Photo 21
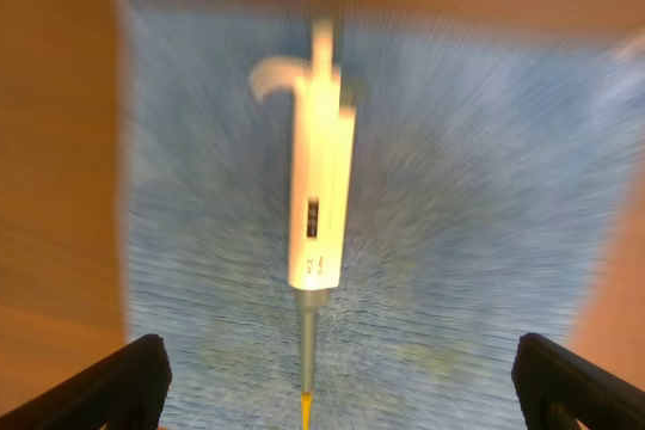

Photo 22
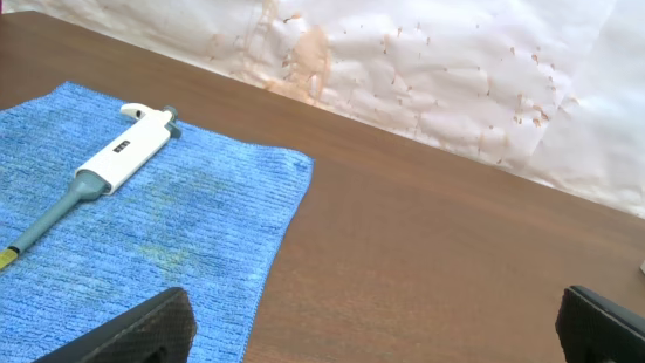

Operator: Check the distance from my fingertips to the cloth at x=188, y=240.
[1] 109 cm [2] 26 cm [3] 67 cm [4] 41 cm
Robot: [2]
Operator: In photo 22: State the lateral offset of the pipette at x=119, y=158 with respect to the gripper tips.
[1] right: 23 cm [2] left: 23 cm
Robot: [2]
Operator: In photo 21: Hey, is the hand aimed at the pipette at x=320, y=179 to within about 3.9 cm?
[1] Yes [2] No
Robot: [1]
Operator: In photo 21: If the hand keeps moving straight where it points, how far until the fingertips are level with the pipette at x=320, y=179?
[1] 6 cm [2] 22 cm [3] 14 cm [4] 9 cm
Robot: [3]
